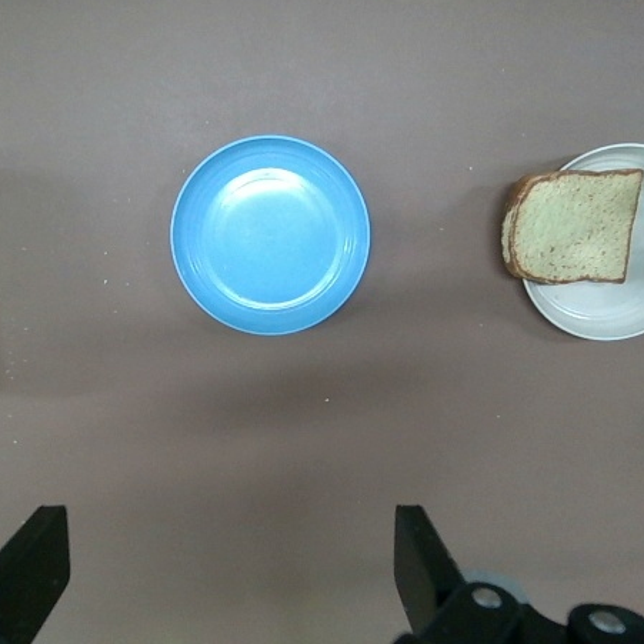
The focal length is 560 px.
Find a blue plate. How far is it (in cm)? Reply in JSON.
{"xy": [269, 216], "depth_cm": 56.6}
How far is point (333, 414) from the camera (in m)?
0.615
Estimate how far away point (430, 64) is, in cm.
54.4
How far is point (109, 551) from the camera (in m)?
0.649
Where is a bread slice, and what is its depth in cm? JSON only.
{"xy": [567, 223], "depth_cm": 53.5}
